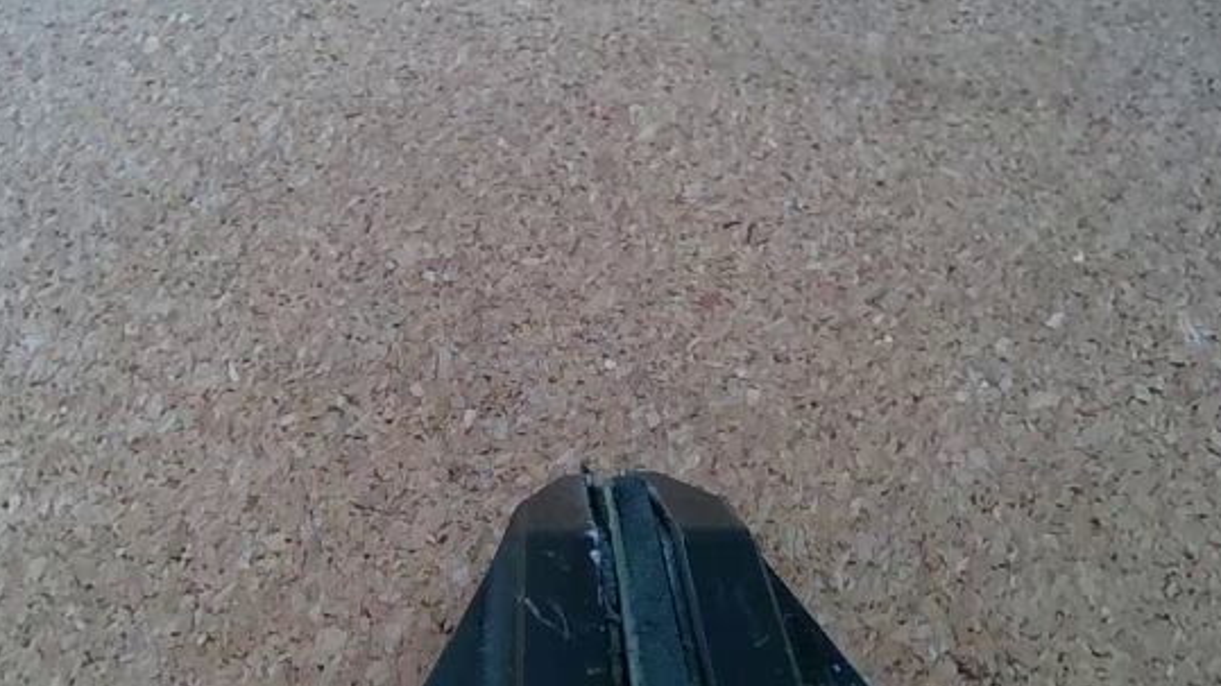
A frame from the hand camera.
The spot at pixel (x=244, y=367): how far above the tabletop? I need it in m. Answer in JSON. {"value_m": 0.000}
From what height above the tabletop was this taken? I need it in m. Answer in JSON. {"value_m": 0.097}
